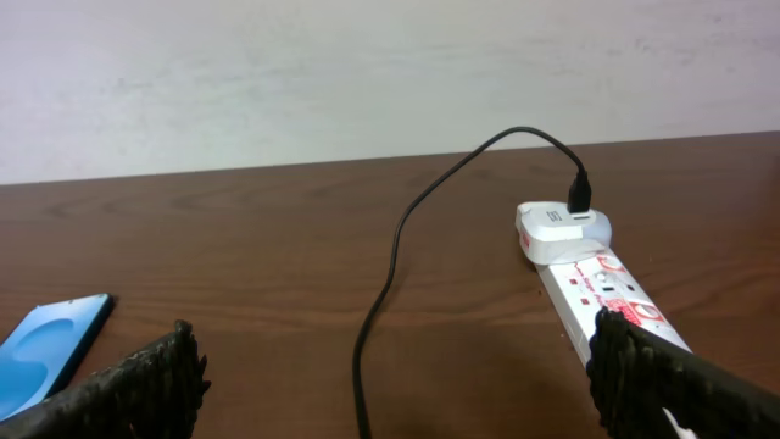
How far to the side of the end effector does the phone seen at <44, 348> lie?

left 286 millimeters

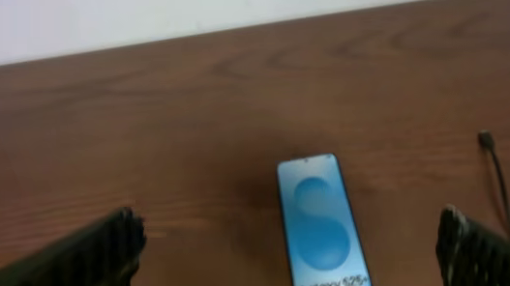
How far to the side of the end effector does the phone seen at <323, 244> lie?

right 32 millimeters

